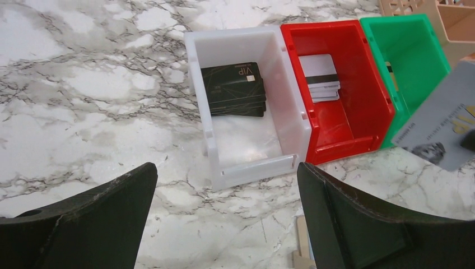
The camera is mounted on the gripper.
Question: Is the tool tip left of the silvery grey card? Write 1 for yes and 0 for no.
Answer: 1

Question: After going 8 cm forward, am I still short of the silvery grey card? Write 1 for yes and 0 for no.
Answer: 0

